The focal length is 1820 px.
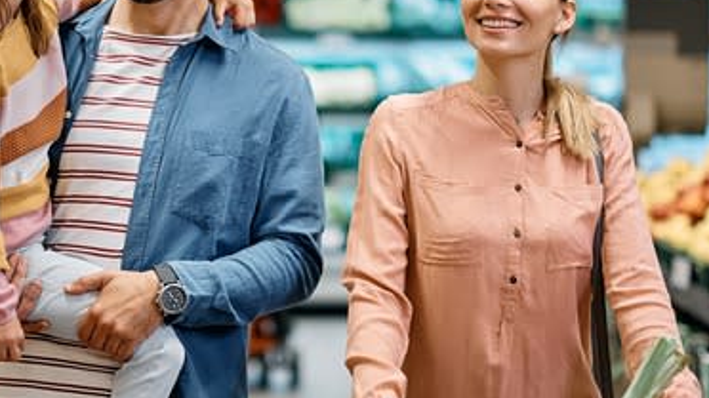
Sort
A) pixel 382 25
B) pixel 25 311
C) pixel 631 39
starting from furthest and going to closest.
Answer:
pixel 382 25 → pixel 631 39 → pixel 25 311

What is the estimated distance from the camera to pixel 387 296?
2848 millimetres

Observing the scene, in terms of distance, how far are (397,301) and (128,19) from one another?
0.61m

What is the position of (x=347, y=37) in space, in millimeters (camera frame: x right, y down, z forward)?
(-42, -1001, 11271)

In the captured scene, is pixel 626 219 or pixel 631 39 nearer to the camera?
pixel 626 219

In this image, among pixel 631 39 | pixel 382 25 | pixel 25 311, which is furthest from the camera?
pixel 382 25

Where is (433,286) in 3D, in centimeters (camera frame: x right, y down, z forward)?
(13, 14, 292)

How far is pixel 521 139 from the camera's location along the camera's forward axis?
2.95m

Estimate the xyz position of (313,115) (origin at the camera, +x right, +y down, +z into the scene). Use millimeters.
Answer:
(-65, -133, 2892)

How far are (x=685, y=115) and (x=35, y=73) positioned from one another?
6.37 m

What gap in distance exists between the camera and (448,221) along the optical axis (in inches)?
114

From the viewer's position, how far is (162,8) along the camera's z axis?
2.82 meters

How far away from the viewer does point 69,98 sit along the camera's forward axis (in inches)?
111

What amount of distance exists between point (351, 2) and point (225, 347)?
28.2 ft

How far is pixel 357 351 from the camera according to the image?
2735mm

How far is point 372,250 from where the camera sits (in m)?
2.88

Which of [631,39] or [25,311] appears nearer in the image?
[25,311]

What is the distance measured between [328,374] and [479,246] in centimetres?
684

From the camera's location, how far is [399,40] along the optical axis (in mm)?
11327

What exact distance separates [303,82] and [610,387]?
758mm

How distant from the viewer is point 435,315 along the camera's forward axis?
2.93 meters

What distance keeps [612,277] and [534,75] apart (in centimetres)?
35
